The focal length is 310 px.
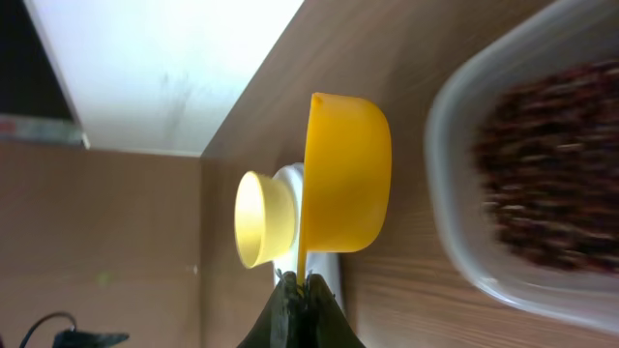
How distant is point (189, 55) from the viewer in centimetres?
60.6

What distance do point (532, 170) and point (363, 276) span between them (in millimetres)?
213

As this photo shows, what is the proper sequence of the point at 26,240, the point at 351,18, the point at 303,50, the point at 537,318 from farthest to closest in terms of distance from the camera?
the point at 26,240, the point at 303,50, the point at 351,18, the point at 537,318

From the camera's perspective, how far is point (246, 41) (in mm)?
573

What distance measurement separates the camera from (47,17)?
0.498m

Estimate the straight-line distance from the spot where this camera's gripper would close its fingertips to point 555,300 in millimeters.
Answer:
94

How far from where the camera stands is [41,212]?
3.109ft

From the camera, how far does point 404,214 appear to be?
28.0 centimetres

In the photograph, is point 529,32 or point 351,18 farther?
point 351,18

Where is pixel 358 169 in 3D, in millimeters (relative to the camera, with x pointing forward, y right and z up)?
(102, 17, 1)

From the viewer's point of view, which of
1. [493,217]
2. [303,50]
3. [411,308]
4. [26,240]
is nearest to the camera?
[493,217]

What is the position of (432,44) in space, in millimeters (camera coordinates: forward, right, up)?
(263, 106, 108)

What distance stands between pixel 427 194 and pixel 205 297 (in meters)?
0.930

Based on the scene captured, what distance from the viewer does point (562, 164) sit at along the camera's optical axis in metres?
0.141

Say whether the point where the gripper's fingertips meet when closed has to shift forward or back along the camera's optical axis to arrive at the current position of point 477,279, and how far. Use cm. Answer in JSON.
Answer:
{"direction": "forward", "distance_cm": 4.5}

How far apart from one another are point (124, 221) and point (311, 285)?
1140 millimetres

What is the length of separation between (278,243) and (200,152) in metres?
0.900

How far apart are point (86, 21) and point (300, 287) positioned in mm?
620

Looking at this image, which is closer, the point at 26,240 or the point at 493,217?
the point at 493,217

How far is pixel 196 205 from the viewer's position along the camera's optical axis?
1.149 metres

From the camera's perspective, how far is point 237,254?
716 millimetres

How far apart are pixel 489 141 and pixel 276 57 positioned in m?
0.483

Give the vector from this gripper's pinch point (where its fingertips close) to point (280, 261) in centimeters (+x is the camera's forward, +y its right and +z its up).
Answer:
(32.7, -3.6, -8.4)

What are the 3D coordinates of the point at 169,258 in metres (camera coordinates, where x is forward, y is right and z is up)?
(1.072, -0.470, -0.293)

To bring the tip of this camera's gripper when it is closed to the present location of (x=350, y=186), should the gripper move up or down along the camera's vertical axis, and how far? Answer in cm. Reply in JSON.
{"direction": "up", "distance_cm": 3.1}

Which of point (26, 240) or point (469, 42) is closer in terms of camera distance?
point (469, 42)

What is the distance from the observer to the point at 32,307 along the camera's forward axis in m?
0.894
